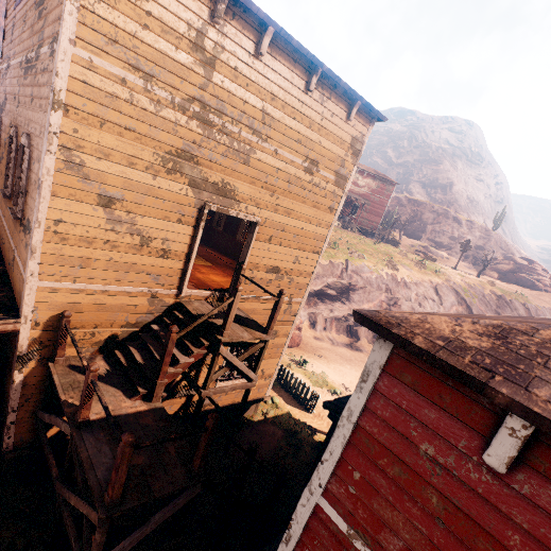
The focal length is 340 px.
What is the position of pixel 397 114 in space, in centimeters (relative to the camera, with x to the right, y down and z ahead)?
(2850, -3761, 8387)

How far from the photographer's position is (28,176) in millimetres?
6711

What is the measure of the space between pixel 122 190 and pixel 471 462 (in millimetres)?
6844

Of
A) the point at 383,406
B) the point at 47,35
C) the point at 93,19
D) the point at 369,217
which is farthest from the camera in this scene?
the point at 369,217

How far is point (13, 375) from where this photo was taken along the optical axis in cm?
654

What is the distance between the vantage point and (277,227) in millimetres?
9729

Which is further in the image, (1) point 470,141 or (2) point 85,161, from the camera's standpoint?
(1) point 470,141

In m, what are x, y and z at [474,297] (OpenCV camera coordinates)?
(17.69, 2.10, 31.07)

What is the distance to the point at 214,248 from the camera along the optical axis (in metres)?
15.4

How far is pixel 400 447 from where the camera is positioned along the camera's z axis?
3.09m

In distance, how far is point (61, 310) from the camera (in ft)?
21.9

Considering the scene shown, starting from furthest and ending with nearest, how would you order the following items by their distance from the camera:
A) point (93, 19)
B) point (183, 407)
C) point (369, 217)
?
1. point (369, 217)
2. point (183, 407)
3. point (93, 19)

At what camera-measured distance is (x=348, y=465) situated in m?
3.44

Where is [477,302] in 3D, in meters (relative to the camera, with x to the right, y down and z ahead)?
(17.77, 2.46, 30.70)

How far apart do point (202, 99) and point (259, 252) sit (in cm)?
402

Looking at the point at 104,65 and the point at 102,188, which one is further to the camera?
the point at 102,188

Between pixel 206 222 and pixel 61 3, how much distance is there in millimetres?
10432

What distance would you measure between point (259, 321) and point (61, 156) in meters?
6.81

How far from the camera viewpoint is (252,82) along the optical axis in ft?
25.1

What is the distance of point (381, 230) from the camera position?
44.7 m

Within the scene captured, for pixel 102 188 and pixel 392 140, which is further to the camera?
pixel 392 140

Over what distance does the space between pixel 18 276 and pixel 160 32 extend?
5.46 metres

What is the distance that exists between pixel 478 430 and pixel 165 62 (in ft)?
23.9
